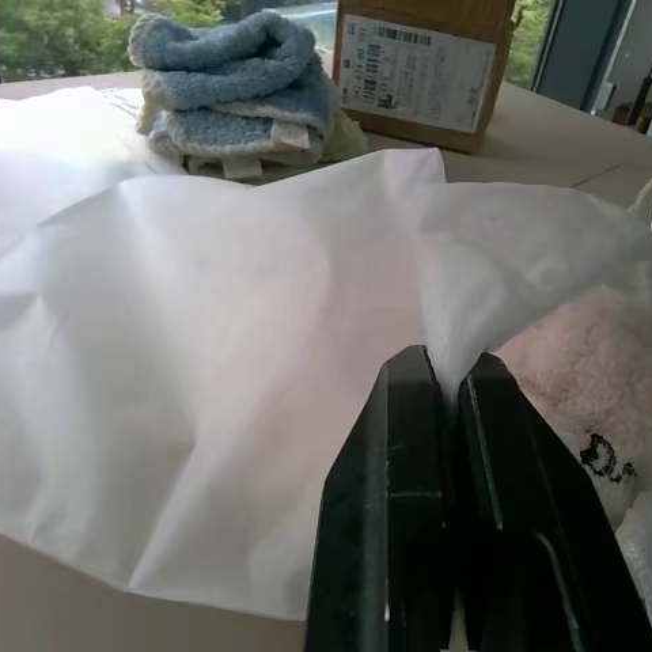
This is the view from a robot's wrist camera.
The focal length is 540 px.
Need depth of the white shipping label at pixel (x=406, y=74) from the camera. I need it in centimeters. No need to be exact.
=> 44 cm
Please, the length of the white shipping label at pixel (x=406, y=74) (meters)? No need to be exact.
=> 0.12 m
